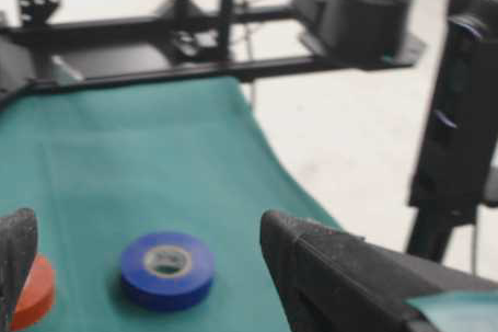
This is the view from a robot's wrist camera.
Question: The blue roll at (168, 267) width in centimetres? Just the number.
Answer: 7.1

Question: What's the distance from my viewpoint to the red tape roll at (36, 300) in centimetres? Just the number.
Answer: 51.0

